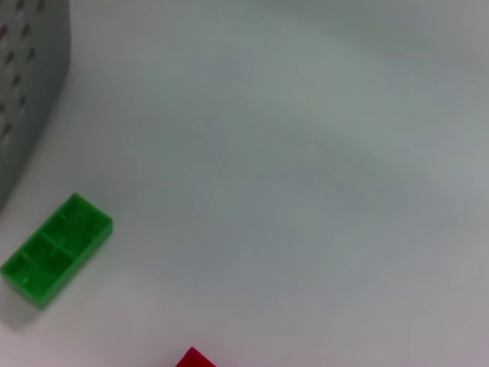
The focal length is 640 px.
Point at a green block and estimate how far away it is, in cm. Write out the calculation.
Position in the image: (39, 269)
Opposite edges: (19, 291), (95, 208)
Span in pixels = √((95 − 19)² + (291 − 208)²) = 113 px
Physical span ≈ 3.2 cm
Depth = focal length × physical span / span in pixels = 640 × 3.2 / 113 = 18.1 cm
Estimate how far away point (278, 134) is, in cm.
23.8
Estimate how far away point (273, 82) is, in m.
0.250
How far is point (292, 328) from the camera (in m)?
0.201
